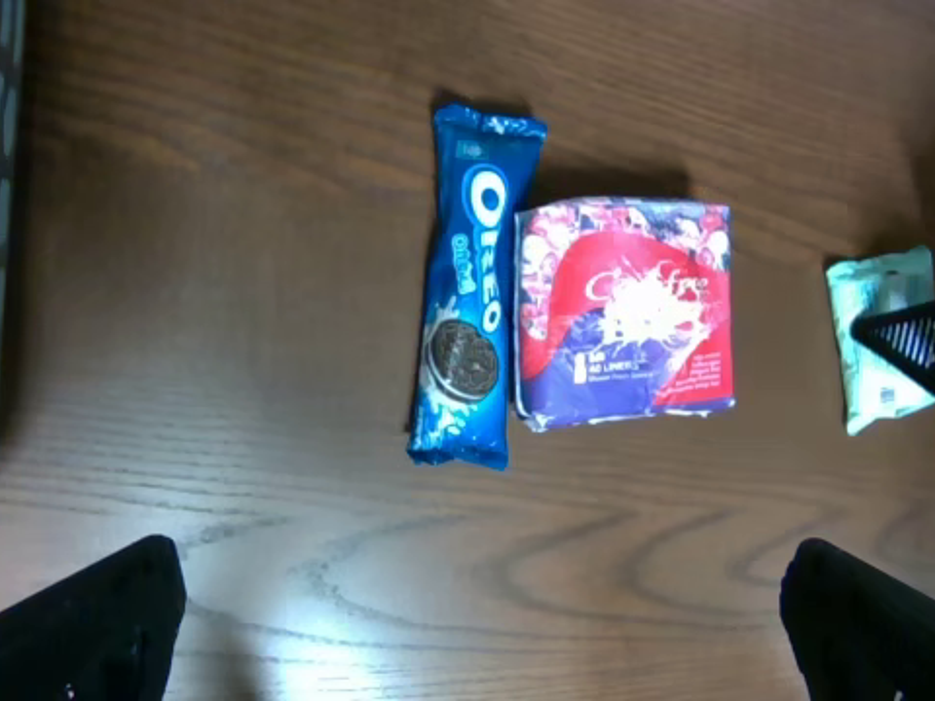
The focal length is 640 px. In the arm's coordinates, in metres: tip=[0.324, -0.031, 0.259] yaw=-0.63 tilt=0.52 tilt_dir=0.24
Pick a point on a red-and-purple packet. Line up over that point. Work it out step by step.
Red-and-purple packet: at (622, 259)
Going straight down, the gripper lands at: (308, 380)
Offset right in the image: about 0.157 m
Offset up in the image: about 0.066 m
Image right, in the arm's axes = (cos(yaw), sin(yaw)) = (cos(-0.63), sin(-0.63)) = (0.808, -0.589)
Image up, in the arm's axes = (-sin(yaw), cos(yaw)) = (0.589, 0.808)
Move = offset right * image right + offset up * image up = 0.157 * (0.808, -0.589) + 0.066 * (0.589, 0.808) = (0.166, -0.039) m
Goal = tip + move = (0.324, -0.031) + (0.166, -0.039) = (0.490, -0.070) m
Distance to move = sqrt(0.166^2 + (-0.039)^2) = 0.171 m
Already lined up (within 0.02 m)? 0.171 >= 0.02, so no
